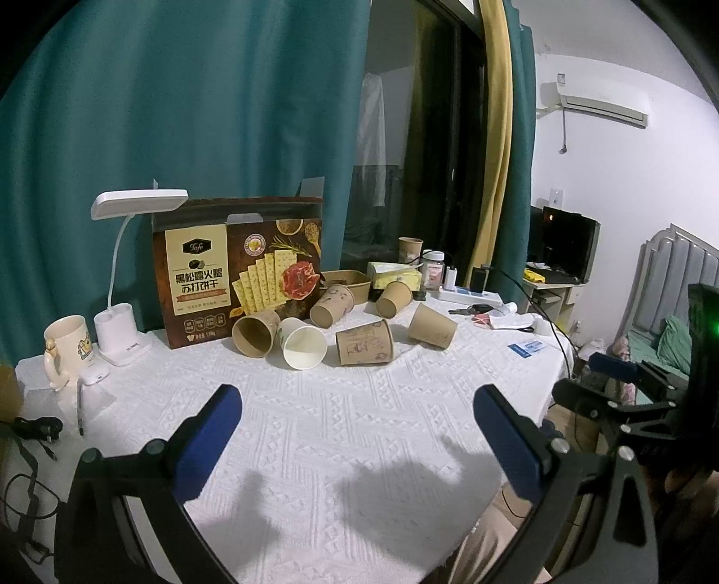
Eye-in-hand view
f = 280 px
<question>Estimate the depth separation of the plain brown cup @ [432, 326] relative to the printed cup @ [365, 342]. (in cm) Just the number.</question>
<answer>6.9</answer>
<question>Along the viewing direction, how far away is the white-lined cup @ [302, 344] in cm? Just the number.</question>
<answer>42.6</answer>
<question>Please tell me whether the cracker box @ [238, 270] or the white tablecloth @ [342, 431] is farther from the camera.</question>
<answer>cracker box</answer>
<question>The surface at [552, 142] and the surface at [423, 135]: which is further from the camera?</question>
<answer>surface at [552, 142]</answer>
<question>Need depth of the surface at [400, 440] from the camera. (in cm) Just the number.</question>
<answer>30.6</answer>
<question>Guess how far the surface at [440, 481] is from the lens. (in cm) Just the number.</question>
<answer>24.8</answer>
